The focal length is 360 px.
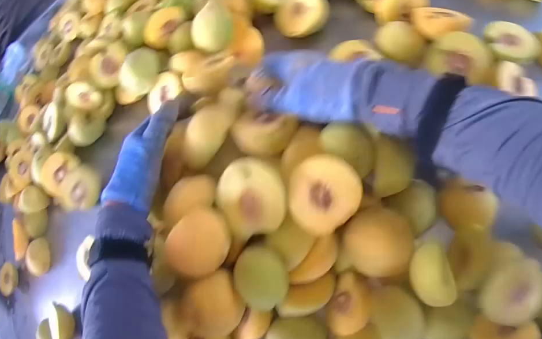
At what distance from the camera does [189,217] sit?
0.316 meters

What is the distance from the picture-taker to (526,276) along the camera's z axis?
0.246m

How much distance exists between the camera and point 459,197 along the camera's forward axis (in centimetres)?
31.8

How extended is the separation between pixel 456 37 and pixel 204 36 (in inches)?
12.51

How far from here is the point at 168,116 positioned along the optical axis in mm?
364

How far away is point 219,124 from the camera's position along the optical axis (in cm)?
36.1

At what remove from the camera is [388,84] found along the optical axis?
274 millimetres

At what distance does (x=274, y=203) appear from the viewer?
1.028ft

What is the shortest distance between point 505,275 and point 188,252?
0.289 meters

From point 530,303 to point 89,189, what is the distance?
60.7 cm

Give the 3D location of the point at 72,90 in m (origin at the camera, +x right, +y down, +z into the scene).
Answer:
(-0.340, -0.137, 0.516)

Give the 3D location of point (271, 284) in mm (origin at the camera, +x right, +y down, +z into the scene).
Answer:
(-2, 104, 316)

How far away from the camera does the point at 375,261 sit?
0.992 ft

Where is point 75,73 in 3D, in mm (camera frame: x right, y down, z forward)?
(-336, -164, 511)

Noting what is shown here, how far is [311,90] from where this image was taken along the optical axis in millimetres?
319
